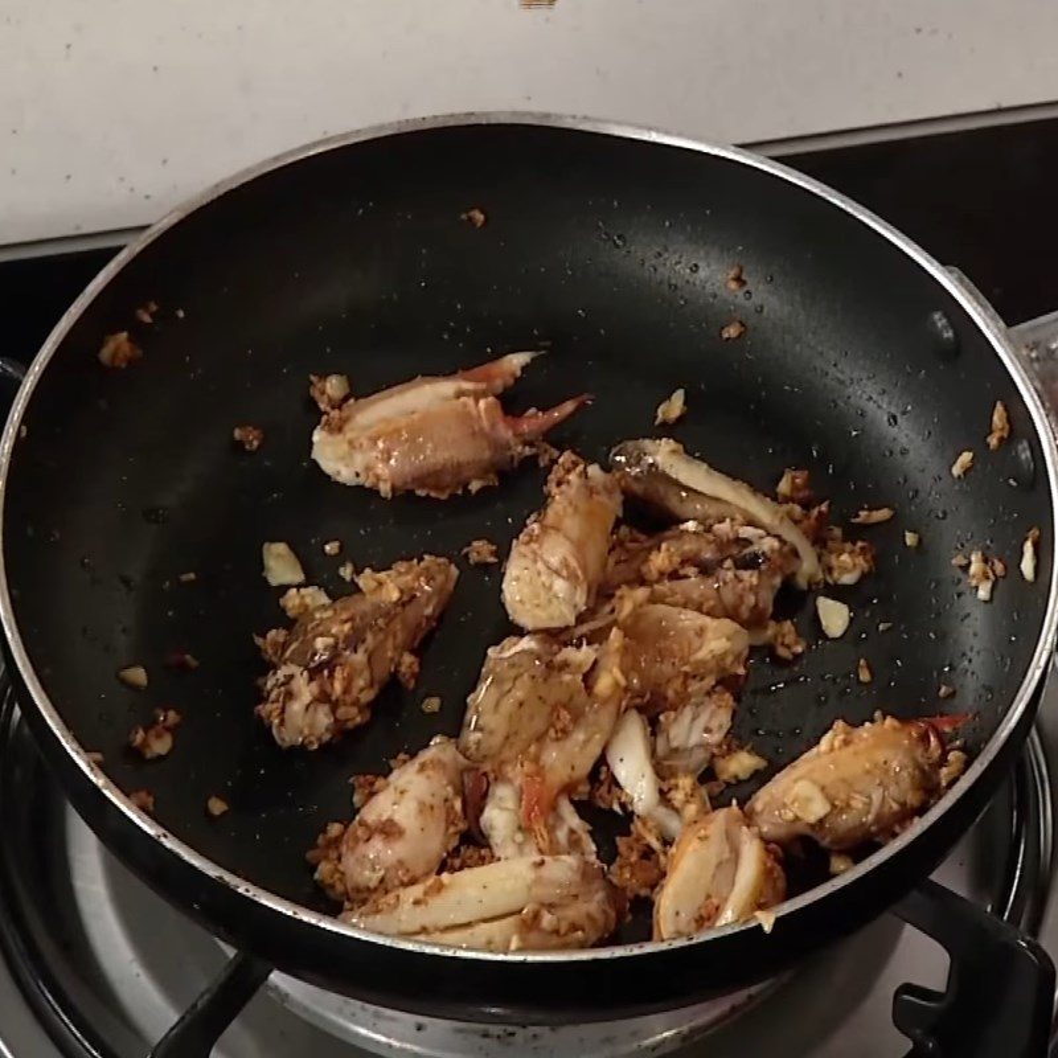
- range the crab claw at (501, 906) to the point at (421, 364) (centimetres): 19.0
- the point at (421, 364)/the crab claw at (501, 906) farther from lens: point at (421, 364)
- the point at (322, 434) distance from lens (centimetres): 59.9
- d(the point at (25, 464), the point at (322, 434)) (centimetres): 8.9
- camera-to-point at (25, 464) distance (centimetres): 54.9
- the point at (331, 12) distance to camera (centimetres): 59.9
